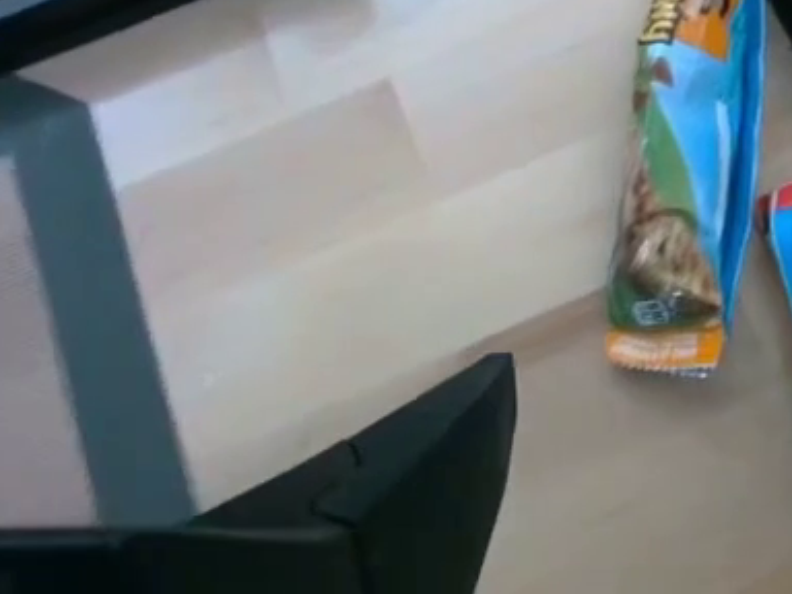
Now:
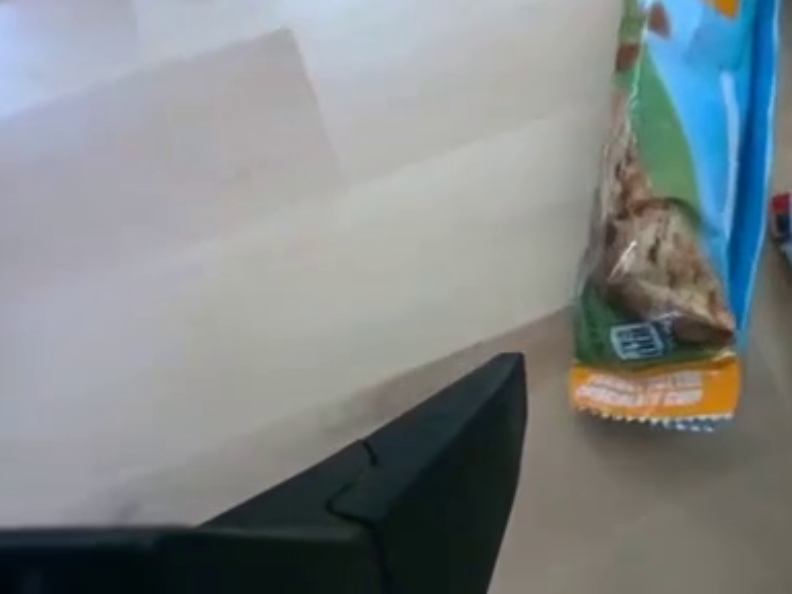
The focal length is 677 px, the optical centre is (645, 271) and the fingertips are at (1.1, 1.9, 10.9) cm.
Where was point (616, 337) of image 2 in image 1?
[637, 310]
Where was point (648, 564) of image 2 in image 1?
[661, 472]
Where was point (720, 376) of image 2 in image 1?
[710, 338]
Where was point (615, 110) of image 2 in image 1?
[632, 143]
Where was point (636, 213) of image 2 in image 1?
[648, 220]
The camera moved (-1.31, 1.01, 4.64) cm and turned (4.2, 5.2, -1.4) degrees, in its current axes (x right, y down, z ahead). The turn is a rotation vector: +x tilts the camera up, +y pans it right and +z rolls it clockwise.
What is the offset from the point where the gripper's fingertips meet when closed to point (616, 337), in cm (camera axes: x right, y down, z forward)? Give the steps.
In image 1: (637, 310)
Lens distortion: small
With the camera's turn undone = (637, 310) rotated by (-4.2, -5.2, 1.4) degrees = (573, 359)
Shift in x = 573 - 616 = -43 px
Pixels from centre = 573 - 645 = -72 px
Depth = (focal length · move right - pixels from centre · move ahead) / shift = (677 · (-1.31) - (-72) · 4.64) / (-43) = (-886.87 - (-334.08)) / (-43) = -552.79 / (-43) = 12.9 cm
Right of the camera = (x - centre x) · depth / focal length = (616 - 645) · 12.9 / 677 = -0.6 cm
Down from the camera = (y - centre y) · depth / focal length = (337 - 271) · 12.9 / 677 = 1.3 cm
From the fingertips = (right, down, depth) - fingertips = (-0.6, 1.3, 12.9) - (1.1, 1.9, 10.9) = (-1.7, -0.6, 2.0) cm
Between the fingers? no
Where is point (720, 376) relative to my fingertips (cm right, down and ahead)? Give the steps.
In image 1: (710, 338)
Lens distortion: small
With the camera's turn undone = (710, 338) rotated by (-4.2, -5.2, 1.4) degrees = (646, 389)
Shift in x = 646 - 720 = -74 px
Pixels from centre = 646 - 645 = 1 px
Depth = (focal length · move right - pixels from centre · move ahead) / shift = (677 · (-1.31) - 1 · 4.64) / (-74) = (-886.87 - 4.64) / (-74) = -891.51 / (-74) = 12.0 cm
Right of the camera = (x - centre x) · depth / focal length = (720 - 645) · 12.0 / 677 = 1.3 cm
Down from the camera = (y - centre y) · depth / focal length = (376 - 271) · 12.0 / 677 = 1.9 cm
From the fingertips = (right, down, depth) - fingertips = (1.3, 1.9, 12.0) - (1.1, 1.9, 10.9) = (0.2, 0.0, 1.1) cm
Between the fingers? maybe
